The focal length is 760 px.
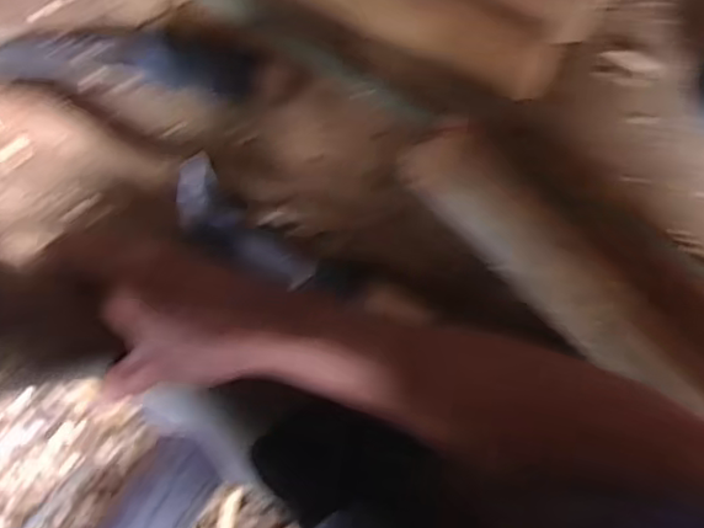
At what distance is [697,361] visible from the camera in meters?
0.610

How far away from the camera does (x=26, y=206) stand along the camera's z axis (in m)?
0.636

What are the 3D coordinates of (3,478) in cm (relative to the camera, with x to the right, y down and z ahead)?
(-28.5, 17.2, 63.8)

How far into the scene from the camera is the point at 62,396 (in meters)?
0.641

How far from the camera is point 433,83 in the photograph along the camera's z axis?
0.636 meters

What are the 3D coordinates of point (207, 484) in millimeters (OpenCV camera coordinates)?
(-109, 163, 590)

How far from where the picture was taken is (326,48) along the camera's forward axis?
2.065ft

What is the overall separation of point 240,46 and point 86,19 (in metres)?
0.140

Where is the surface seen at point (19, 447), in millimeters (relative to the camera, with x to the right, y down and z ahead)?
(-272, 147, 638)

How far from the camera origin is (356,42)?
63.0cm

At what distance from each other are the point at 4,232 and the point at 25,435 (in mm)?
168

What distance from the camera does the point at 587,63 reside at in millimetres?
634

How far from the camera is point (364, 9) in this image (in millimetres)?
621

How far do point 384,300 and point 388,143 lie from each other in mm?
143

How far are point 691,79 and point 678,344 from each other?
22.0 cm

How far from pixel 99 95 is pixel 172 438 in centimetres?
29.0

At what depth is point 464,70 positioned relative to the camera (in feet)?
2.043

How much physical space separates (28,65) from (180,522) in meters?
0.395
